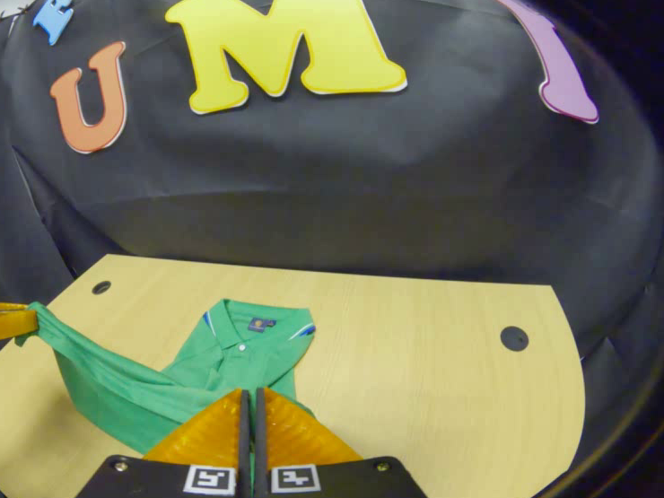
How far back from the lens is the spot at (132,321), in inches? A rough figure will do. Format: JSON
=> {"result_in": 16}
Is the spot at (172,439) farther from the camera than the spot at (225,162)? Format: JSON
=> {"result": false}
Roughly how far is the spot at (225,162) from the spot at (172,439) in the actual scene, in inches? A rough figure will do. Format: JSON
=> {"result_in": 19}
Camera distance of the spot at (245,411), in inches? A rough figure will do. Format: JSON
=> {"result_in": 4}
